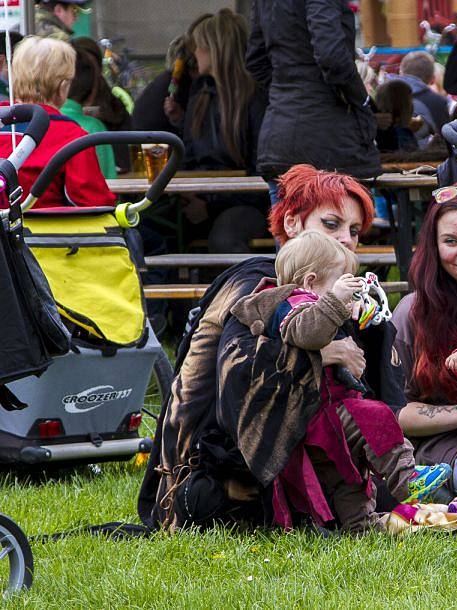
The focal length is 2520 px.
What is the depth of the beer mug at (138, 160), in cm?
1825.0
